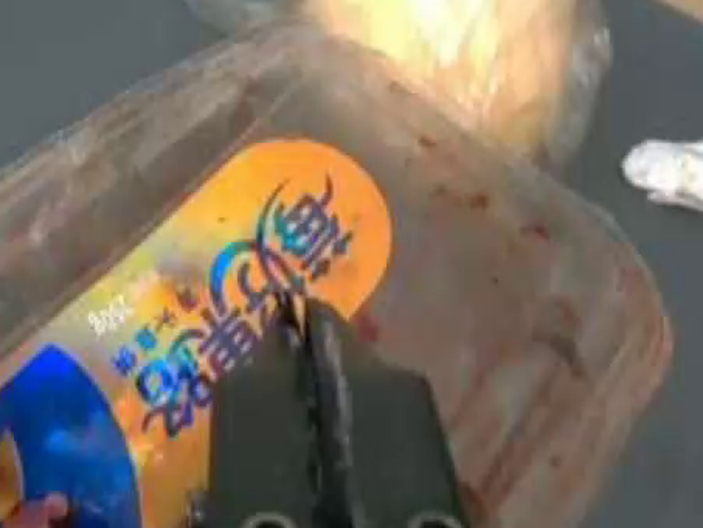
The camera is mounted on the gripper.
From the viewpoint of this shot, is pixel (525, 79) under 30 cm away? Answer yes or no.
Yes.
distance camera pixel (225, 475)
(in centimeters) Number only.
10.0
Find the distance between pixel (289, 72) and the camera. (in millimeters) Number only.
173
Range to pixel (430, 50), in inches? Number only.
7.6
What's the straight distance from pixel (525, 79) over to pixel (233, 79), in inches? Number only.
3.0
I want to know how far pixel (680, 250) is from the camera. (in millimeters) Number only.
222
